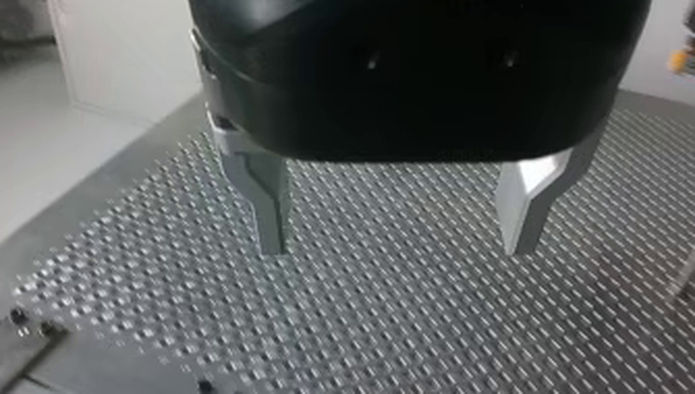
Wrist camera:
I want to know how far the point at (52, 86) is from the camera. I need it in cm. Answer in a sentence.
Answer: I'd estimate 222.2 centimetres.
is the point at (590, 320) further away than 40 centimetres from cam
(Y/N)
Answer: Y
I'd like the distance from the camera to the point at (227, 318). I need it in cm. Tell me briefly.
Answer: About 52.8 centimetres.
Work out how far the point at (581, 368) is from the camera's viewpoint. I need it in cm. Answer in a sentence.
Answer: It's roughly 51.0 centimetres from the lens.
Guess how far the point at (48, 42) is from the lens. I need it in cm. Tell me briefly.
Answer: Around 218.0 centimetres.
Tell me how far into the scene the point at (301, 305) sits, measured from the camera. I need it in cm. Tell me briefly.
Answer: 54.4 centimetres.
